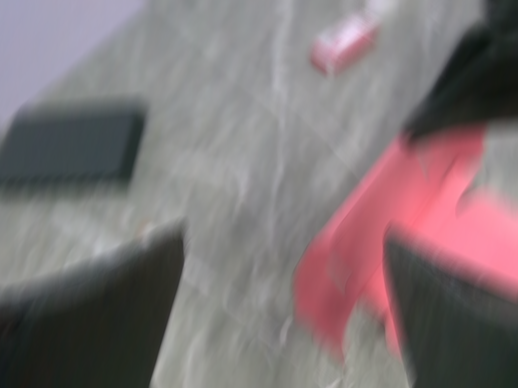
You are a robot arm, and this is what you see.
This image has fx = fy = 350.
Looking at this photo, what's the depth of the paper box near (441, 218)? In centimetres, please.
30.1
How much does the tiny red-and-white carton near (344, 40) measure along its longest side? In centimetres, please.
7.6
